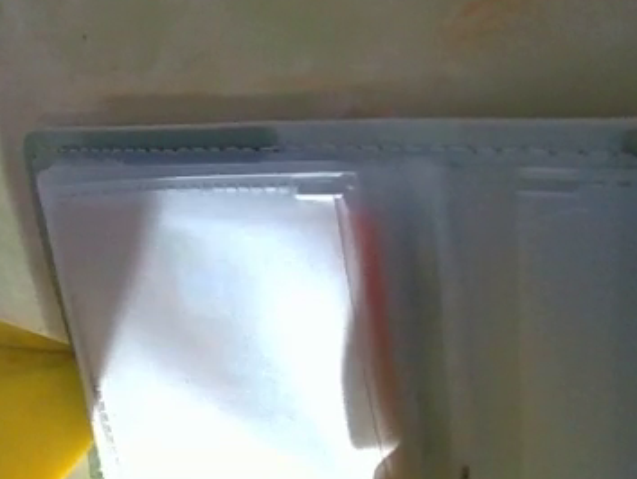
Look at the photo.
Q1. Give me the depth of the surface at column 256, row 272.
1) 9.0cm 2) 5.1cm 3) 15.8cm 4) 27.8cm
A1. 1

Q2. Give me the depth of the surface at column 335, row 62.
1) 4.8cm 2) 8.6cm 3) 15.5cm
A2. 2

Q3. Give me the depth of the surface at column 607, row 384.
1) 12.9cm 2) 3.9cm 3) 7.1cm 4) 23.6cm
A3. 3

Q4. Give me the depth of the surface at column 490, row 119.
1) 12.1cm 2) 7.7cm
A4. 2

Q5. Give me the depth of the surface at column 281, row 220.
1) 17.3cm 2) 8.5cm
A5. 2

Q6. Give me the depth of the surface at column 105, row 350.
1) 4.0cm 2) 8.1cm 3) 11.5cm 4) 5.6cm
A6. 3

